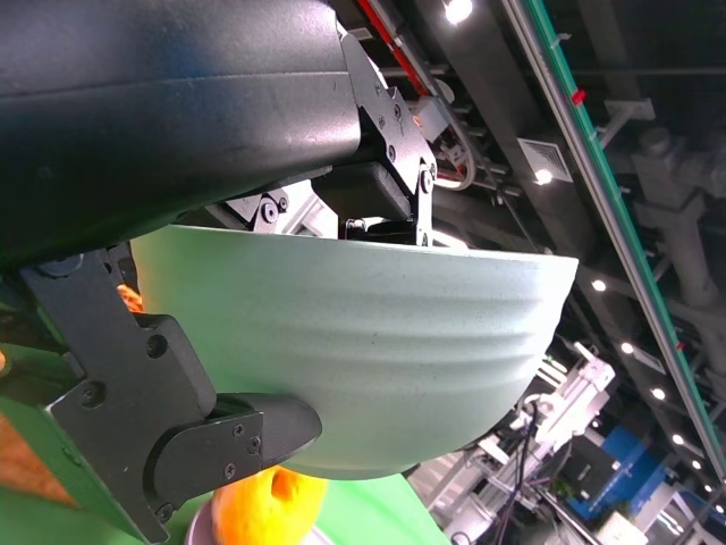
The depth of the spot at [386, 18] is 3.3 metres.
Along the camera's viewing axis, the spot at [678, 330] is 4.7 metres out.
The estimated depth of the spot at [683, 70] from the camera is 2.7 metres.
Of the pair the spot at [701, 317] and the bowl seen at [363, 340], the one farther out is the spot at [701, 317].
